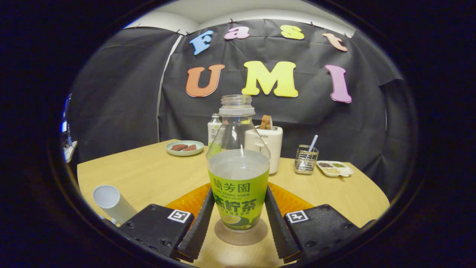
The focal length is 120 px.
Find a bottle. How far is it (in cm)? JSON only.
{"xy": [237, 159], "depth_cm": 9.5}
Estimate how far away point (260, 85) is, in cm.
62.3
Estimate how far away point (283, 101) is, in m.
0.598
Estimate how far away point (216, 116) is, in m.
0.453
